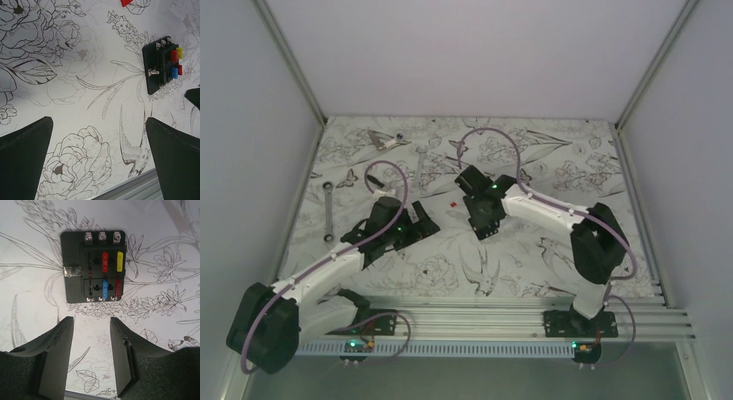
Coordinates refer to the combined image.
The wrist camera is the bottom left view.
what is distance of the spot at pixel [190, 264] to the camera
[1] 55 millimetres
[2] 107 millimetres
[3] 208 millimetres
[3]
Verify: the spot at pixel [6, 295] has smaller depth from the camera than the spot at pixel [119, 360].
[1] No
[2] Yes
[1]
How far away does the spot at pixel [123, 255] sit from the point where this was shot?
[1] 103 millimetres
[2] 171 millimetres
[2]
